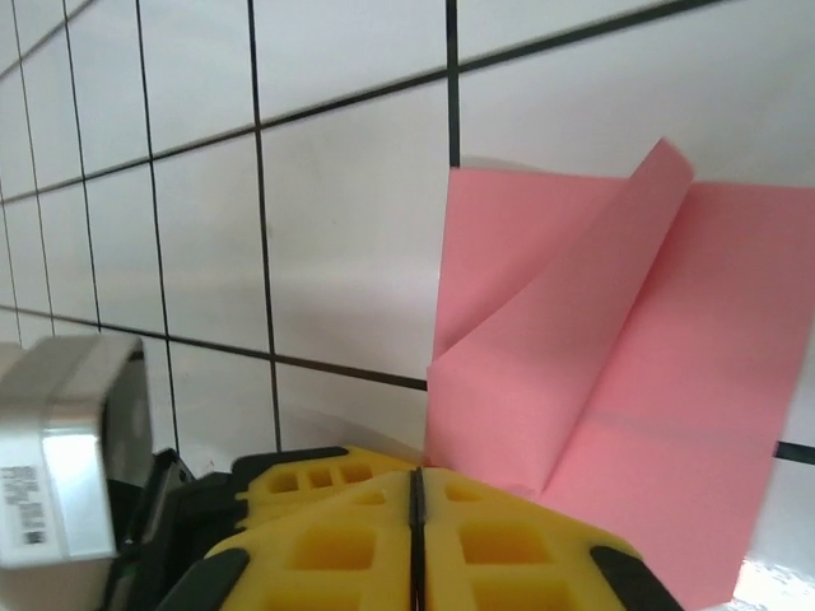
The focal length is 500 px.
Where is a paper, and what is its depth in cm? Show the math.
Location: (624, 321)
Endpoints: (438, 307), (786, 406)
Apparent size = √((786 − 438)² + (406 − 307)²) = 362 px
Actual size ≈ 9.4 cm
Depth = focal length × actual size ÷ apparent size = 500 × 9.4 ÷ 362 = 13.0 cm
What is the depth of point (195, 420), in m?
0.28
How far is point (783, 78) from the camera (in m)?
0.10
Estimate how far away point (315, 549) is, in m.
0.07
